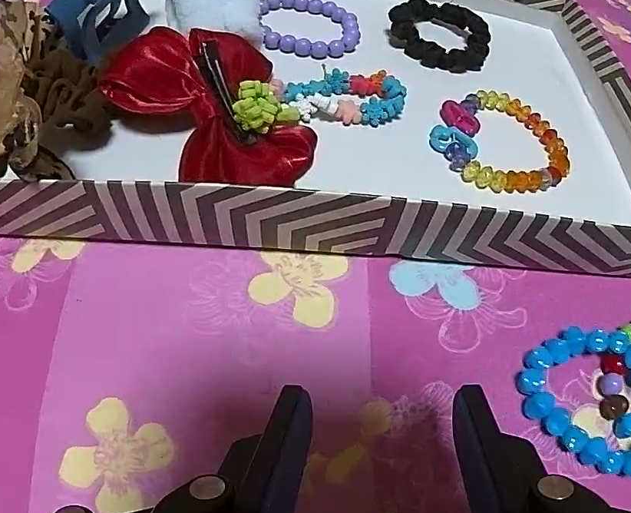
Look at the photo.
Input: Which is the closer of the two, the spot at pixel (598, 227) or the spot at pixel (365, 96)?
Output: spot at pixel (598, 227)
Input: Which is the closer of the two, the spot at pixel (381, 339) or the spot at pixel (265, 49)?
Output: spot at pixel (381, 339)
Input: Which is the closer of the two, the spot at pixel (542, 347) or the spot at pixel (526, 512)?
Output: spot at pixel (526, 512)
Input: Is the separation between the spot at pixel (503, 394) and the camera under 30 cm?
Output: yes
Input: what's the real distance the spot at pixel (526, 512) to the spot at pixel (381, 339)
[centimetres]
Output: 10
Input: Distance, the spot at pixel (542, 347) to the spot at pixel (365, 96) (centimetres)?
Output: 15
